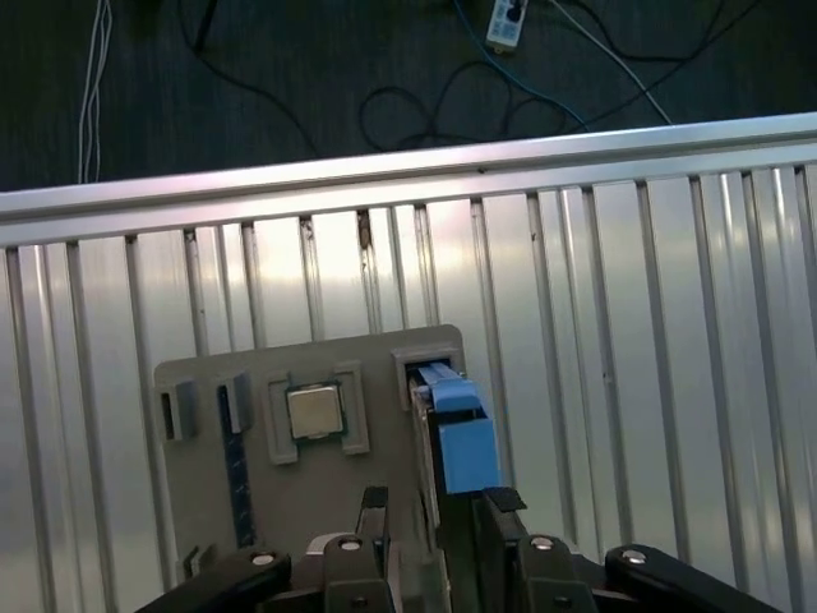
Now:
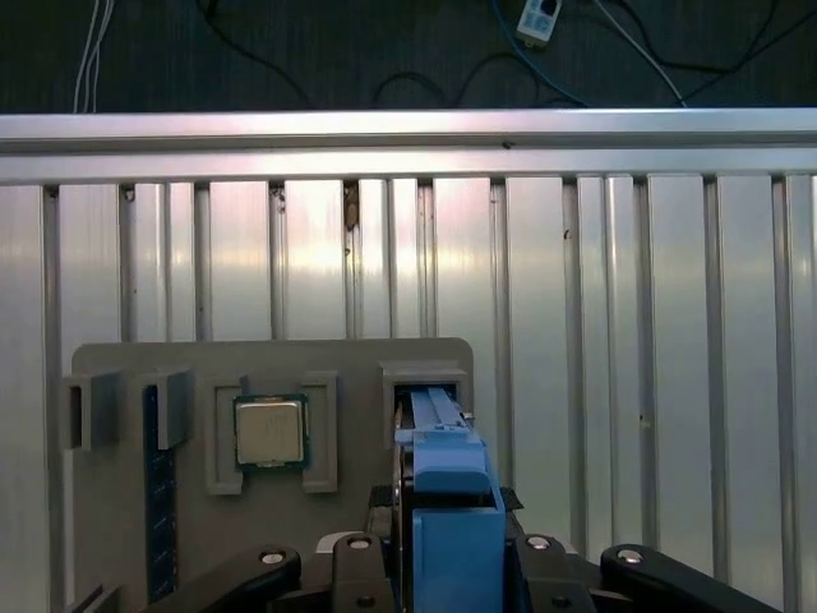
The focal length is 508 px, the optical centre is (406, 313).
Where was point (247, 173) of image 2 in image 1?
[281, 212]
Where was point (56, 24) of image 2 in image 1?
[56, 71]
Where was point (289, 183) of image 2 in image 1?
[314, 217]
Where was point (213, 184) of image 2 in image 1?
[256, 223]
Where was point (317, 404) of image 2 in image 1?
[347, 386]
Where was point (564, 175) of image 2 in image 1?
[528, 191]
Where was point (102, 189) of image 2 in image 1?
[170, 234]
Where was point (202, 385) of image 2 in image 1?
[258, 382]
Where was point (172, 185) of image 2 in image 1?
[224, 226]
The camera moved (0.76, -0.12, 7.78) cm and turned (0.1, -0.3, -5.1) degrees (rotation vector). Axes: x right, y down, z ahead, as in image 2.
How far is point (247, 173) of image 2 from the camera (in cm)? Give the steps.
In image 1: (281, 212)
Lens distortion: small
Corrected for the turn = (281, 212) rotated by (-0.1, 0.3, 5.1) degrees = (293, 202)
Disparity in x = 293 - 247 = 46 px
Pixels from centre = 293 - 406 = -113 px
Depth = (focal length * move right - pixels from centre * move ahead) / disparity = (508 * 0.76 - (-113) * 7.78) / 46 = (386.08 - (-879.14)) / 46 = 1265.22 / 46 = 27.5 cm
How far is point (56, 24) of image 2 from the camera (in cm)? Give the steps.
In image 1: (56, 71)
Lens distortion: small
Corrected for the turn = (56, 71) rotated by (-0.1, 0.3, 5.1) degrees = (83, 43)
Disparity in x = 83 - 56 = 27 px
Pixels from centre = 83 - 406 = -323 px
Depth = (focal length * move right - pixels from centre * move ahead) / disparity = (508 * 0.76 - (-323) * 7.78) / 27 = (386.08 - (-2512.94)) / 27 = 2899.02 / 27 = 107.4 cm
